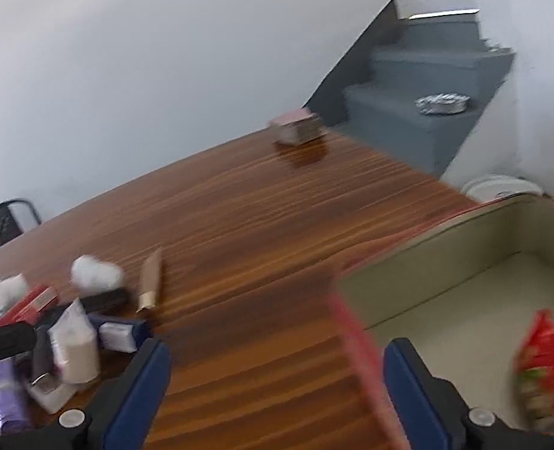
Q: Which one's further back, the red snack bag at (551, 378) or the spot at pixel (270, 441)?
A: spot at pixel (270, 441)
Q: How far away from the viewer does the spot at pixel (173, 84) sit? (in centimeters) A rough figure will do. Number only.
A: 179
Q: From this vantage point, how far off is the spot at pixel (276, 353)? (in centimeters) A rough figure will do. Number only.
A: 25
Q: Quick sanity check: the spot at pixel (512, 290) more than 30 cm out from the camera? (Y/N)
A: N.
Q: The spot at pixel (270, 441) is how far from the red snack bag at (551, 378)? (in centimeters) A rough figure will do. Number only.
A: 16
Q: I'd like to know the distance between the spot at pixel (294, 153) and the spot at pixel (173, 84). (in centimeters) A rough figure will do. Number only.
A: 144
